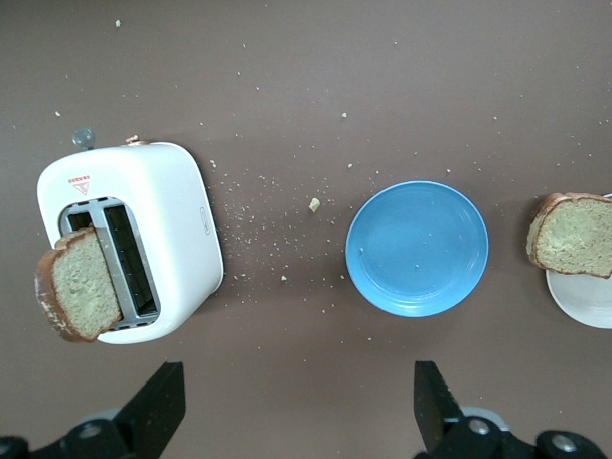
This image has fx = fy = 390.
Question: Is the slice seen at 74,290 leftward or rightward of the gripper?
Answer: left

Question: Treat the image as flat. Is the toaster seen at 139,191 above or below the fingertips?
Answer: above

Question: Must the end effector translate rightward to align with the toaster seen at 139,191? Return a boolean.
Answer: false

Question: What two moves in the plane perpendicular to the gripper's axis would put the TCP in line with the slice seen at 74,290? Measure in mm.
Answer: 237mm left and 24mm down

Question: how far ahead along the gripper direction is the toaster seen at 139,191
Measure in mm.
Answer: 250mm

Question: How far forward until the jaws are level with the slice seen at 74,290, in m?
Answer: 0.215m

